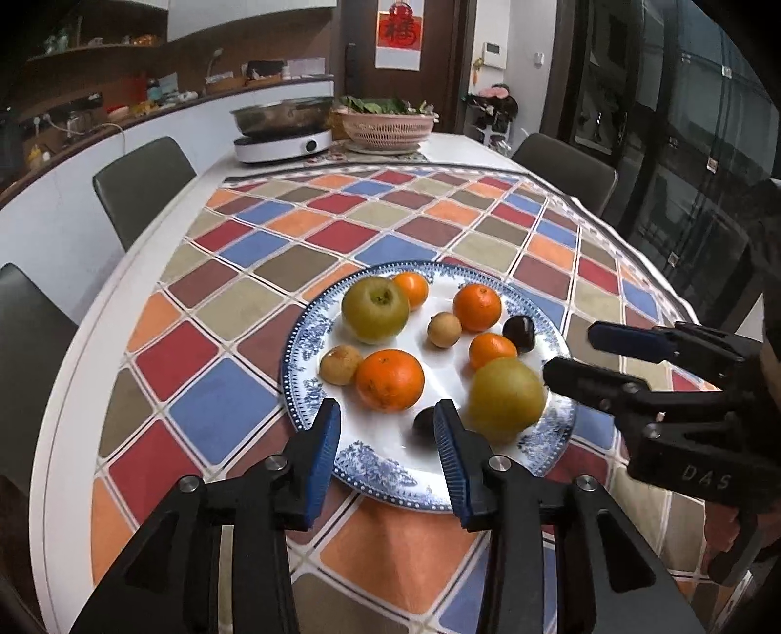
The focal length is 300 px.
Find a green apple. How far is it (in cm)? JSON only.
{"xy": [375, 307], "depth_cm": 19.5}
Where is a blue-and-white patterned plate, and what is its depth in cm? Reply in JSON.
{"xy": [380, 459], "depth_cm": 15.8}
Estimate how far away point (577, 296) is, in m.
0.285
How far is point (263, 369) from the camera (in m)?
0.206
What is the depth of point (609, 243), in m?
0.405
